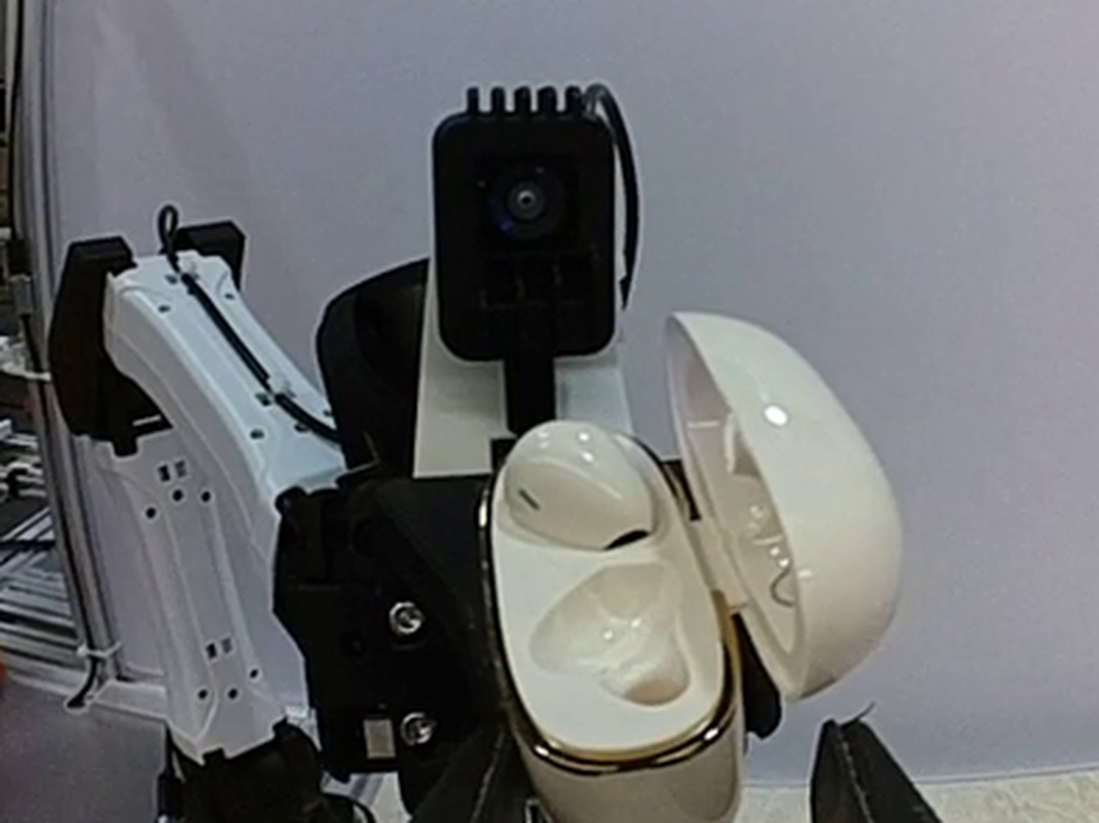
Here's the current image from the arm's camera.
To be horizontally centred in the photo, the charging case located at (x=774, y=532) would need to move left.
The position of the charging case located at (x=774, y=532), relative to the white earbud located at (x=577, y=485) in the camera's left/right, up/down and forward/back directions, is 19 millimeters right, 1 millimeter down and 15 millimeters back.
